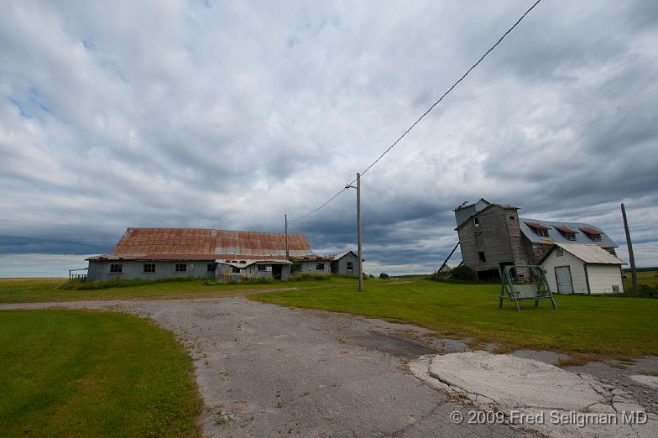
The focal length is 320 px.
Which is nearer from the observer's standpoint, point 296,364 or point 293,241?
point 296,364

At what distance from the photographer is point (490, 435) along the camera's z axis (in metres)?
3.80

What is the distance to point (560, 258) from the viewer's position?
32374 millimetres

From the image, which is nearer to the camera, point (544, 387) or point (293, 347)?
point (544, 387)

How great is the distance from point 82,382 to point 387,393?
5884 mm

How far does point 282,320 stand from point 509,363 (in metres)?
8.67

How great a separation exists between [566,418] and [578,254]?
3404cm

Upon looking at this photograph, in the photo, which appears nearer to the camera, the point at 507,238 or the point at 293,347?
the point at 293,347

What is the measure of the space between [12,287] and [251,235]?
106 ft

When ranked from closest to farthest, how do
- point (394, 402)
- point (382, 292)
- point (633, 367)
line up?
1. point (394, 402)
2. point (633, 367)
3. point (382, 292)

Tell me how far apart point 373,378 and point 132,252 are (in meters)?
47.1

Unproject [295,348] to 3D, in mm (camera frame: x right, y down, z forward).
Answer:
(-879, 3453, 8381)

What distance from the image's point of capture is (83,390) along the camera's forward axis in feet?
18.9

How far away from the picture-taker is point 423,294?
84.2 ft

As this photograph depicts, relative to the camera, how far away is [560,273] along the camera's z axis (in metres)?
32.3

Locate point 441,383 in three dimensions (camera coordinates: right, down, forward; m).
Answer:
(1.97, 2.90, 5.55)

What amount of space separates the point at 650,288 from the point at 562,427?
37.5 metres

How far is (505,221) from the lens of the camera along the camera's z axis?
40.7m

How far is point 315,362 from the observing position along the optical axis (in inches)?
276

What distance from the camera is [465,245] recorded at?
1856 inches

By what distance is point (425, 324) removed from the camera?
11.4 metres

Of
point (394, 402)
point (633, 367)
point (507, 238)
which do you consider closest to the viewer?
point (394, 402)

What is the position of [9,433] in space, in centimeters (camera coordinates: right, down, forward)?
(-432, 291, 429)
